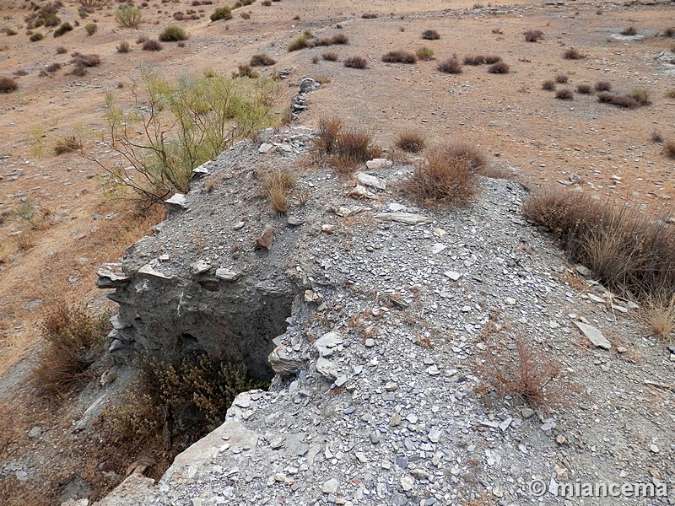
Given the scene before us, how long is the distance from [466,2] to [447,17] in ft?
21.7

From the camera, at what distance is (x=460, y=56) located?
1664 centimetres

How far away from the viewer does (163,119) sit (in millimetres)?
13812

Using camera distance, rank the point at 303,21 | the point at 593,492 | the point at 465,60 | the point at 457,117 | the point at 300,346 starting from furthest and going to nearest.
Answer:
the point at 303,21
the point at 465,60
the point at 457,117
the point at 300,346
the point at 593,492

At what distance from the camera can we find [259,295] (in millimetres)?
4879

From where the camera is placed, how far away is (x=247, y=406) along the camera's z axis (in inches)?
143

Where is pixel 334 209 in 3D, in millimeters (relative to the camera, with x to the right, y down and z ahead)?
(-36, -533, 5020)

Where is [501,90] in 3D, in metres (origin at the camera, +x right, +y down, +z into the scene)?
(5.25, -5.20, 13.09)

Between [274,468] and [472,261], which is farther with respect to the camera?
[472,261]

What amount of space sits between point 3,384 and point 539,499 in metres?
7.47

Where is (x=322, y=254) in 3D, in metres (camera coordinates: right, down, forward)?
(-0.16, 0.01, 4.51)

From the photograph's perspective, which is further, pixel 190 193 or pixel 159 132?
pixel 159 132

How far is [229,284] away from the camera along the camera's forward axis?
500 centimetres

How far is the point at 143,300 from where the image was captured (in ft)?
17.9

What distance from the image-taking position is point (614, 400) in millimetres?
3141

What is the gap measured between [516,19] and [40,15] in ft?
99.7

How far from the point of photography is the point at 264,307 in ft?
16.2

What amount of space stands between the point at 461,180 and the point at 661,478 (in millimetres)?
3507

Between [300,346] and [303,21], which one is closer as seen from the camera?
[300,346]

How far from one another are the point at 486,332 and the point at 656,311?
5.40ft

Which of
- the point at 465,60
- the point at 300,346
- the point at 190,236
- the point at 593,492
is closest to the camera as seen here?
the point at 593,492

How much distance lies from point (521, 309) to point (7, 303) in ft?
29.0

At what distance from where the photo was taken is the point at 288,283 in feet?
15.6
